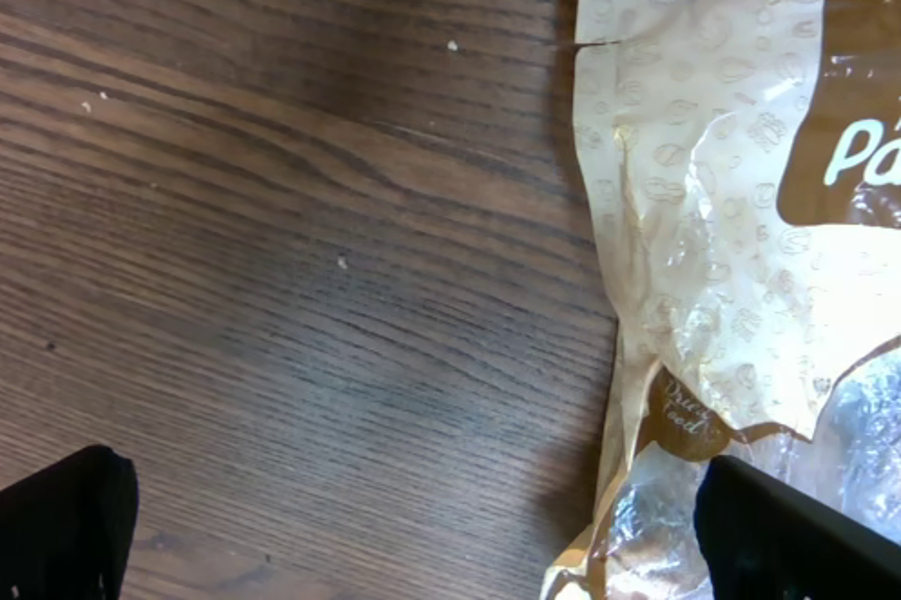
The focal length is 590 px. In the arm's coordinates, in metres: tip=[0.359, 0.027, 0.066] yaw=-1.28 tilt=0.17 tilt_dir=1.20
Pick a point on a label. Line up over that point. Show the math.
Label: at (885, 171)
Going straight down, the gripper lands at: (442, 306)
Gap right in the image ≈ 0.088 m
Gap up in the image ≈ 0.045 m
Image right, in the arm's axes = (cos(yaw), sin(yaw)) = (cos(-1.28), sin(-1.28)) = (0.287, -0.958)
Image up, in the arm's axes = (-sin(yaw), cos(yaw)) = (0.958, 0.287)
Move = gap right × image right + gap up × image up = 0.088 × (0.287, -0.958) + 0.045 × (0.958, 0.287) = (0.068, -0.071) m
Target = tip + move = (0.359, 0.027) + (0.068, -0.071) = (0.427, -0.044) m
Distance to move = √(0.068² + (-0.071)²) = 0.098 m
Lined up before the move (within 0.02 m)? 0.098 ≥ 0.02, so no
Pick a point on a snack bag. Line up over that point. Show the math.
Snack bag: at (780, 100)
Going straight down, the gripper lands at: (442, 306)
Gap right in the image ≈ 0.065 m
Gap up in the image ≈ 0.058 m
Image right, in the arm's axes = (cos(yaw), sin(yaw)) = (cos(-1.28), sin(-1.28)) = (0.287, -0.958)
Image up, in the arm's axes = (-sin(yaw), cos(yaw)) = (0.958, 0.287)
Move = gap right × image right + gap up × image up = 0.065 × (0.287, -0.958) + 0.058 × (0.958, 0.287) = (0.074, -0.046) m
Target = tip + move = (0.359, 0.027) + (0.074, -0.046) = (0.433, -0.019) m
Distance to move = √(0.074² + (-0.046)²) = 0.087 m
Lined up before the move (within 0.02 m)? 0.087 ≥ 0.02, so no
